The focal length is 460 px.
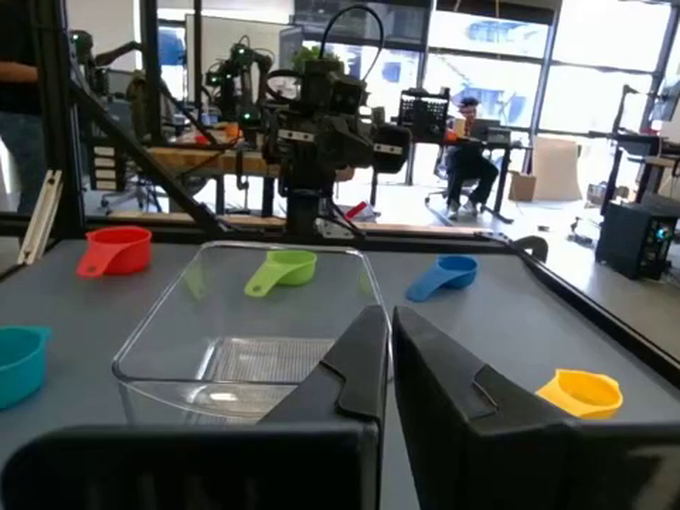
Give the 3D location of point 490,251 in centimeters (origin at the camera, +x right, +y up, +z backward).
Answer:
(27.9, 0.7, -84.9)

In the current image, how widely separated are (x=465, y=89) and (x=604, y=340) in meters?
4.184

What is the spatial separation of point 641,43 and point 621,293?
2761 mm

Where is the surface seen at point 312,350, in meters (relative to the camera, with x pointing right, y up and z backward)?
(-0.026, -0.089, -0.437)

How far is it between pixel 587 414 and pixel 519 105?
4539 mm

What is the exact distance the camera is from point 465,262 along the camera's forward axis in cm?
71.6

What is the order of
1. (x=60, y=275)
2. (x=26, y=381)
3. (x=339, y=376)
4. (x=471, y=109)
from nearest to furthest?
(x=339, y=376) → (x=26, y=381) → (x=60, y=275) → (x=471, y=109)

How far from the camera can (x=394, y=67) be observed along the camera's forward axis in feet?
13.538

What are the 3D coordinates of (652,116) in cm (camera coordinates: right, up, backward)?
(272.5, 120.5, -392.3)

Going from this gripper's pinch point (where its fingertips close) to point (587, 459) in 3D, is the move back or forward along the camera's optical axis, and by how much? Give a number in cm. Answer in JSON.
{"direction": "back", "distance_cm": 7.4}

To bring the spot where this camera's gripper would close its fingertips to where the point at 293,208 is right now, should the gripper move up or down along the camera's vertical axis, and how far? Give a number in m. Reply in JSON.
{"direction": "up", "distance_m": 0.092}

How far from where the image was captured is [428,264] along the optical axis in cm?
75.9

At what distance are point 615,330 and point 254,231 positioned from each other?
1.764 feet

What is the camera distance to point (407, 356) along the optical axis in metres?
0.087

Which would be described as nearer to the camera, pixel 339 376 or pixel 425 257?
pixel 339 376

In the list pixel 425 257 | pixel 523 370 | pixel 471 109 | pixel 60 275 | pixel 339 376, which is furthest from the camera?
pixel 471 109

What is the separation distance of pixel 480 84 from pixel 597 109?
47.70 inches

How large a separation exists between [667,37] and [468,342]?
201.45 inches

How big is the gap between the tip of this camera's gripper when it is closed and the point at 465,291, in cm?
54.7

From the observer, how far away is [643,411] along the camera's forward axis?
1.278ft

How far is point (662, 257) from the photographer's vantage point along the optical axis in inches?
132.73

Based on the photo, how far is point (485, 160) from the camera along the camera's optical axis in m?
4.074

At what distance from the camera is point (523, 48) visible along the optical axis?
421.6 centimetres

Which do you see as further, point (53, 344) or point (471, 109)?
point (471, 109)

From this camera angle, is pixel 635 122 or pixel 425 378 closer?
pixel 425 378

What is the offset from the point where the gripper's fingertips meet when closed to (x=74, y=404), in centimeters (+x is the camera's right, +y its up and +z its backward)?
(-21.1, -9.2, -23.9)

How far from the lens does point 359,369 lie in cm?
7.4
